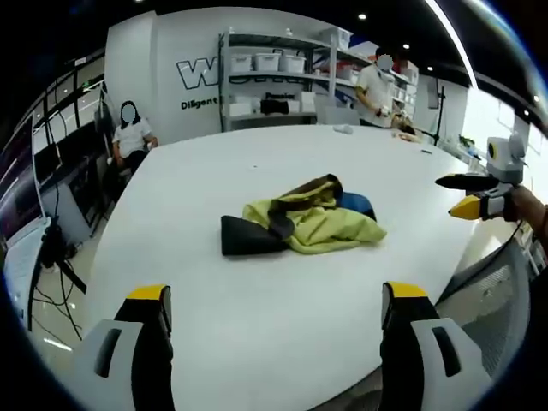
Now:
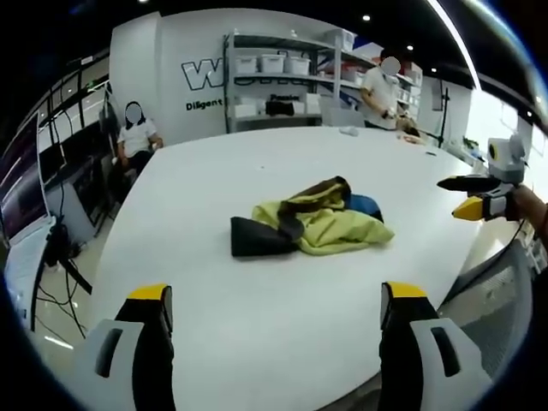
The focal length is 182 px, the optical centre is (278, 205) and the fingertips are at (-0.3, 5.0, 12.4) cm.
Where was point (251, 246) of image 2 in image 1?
[241, 245]
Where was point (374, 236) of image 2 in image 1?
[366, 235]
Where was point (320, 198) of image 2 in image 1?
[311, 196]
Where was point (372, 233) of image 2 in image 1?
[363, 231]
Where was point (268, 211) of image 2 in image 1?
[259, 210]
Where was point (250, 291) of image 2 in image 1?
[241, 290]
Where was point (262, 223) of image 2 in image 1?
[253, 222]
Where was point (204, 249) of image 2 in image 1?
[196, 248]
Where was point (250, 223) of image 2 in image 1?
[241, 222]
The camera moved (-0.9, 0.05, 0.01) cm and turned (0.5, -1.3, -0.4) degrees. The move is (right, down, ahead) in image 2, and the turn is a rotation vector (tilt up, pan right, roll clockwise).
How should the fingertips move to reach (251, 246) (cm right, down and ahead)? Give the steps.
Same point in image 1: (241, 245)
Lens distortion: small
Without the rotation = (241, 245) rotated by (-0.5, 1.3, 0.4) degrees = (245, 246)
Shift in x = 245 - 251 = -6 px, too small to triangulate
Depth by eye ≈ 28.5 cm
Right of the camera = (x - centre x) × depth / focal length = (251 - 278) × 28.5 / 182 = -4.2 cm
Down from the camera = (y - centre y) × depth / focal length = (246 - 205) × 28.5 / 182 = 6.4 cm
Offset = (right, down, depth) - fingertips = (-4.2, 6.4, 28.5) - (-0.3, 5.0, 12.4) = (-3.9, 1.4, 16.1) cm
Is that point where the fingertips would close? no
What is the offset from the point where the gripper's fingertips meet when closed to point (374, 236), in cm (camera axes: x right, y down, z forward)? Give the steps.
Same point in image 1: (366, 235)
Lens distortion: too large to triangulate
Depth by eye ≈ 29.9 cm
Right of the camera ≈ 17.8 cm
Down from the camera ≈ 5.7 cm
Offset = (right, down, depth) - fingertips = (17.8, 5.7, 29.9) - (-0.3, 5.0, 12.4) = (18.1, 0.7, 17.5) cm
Is that point where the fingertips would close? no
